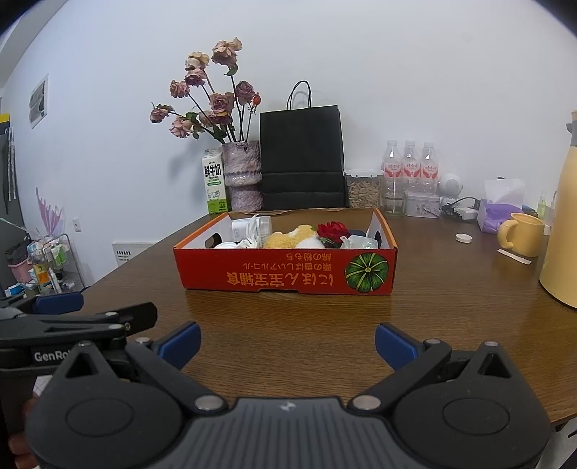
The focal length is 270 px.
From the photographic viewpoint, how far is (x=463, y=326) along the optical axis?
0.910ft

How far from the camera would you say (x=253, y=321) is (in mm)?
335

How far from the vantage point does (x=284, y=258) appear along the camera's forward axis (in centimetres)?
36.3

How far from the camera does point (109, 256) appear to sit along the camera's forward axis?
1.359 meters

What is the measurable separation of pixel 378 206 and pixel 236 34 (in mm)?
829

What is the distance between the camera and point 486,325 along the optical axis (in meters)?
0.269

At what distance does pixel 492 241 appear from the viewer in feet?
1.676

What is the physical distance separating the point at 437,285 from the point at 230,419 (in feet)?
1.335

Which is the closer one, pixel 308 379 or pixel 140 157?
pixel 308 379

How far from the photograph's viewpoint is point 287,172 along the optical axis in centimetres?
80.2

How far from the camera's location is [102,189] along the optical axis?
3.848 ft

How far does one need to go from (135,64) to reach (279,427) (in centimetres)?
143.9

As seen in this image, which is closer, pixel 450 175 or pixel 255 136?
pixel 450 175

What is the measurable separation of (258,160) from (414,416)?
88.5 centimetres

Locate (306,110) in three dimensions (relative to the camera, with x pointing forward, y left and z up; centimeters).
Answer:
(71.2, -5.1, 44.9)

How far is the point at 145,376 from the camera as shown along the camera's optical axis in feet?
0.216

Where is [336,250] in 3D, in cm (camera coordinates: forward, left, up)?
(34.5, -6.1, 1.3)

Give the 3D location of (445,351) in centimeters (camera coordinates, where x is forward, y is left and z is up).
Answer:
(7.6, -5.3, -3.1)

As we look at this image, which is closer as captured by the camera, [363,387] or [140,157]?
[363,387]

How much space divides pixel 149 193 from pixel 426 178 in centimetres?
114.4

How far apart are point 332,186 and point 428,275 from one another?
45.9 centimetres

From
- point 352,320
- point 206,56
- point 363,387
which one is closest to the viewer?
point 363,387

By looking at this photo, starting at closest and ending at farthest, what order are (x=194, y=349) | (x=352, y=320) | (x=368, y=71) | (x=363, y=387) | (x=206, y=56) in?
1. (x=194, y=349)
2. (x=363, y=387)
3. (x=352, y=320)
4. (x=206, y=56)
5. (x=368, y=71)
